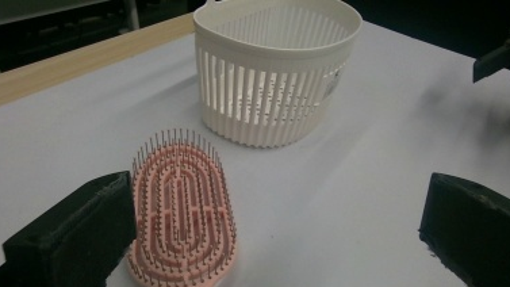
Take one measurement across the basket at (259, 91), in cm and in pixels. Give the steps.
True size ≈ 12.1 cm
Edge pixels: (198, 73), (340, 73)
Size in pixels = 340 − 198 = 142 px
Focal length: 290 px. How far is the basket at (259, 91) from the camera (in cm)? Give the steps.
Distance = focal length × true size ÷ size in pixels = 290 × 12.1 ÷ 142 = 24.7 cm
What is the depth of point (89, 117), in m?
0.28
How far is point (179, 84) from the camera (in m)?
0.34
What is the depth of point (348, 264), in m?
0.21
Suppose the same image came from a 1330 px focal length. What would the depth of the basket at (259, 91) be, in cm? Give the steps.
Distance = focal length × true size ÷ size in pixels = 1330 × 12.1 ÷ 142 = 113.3 cm
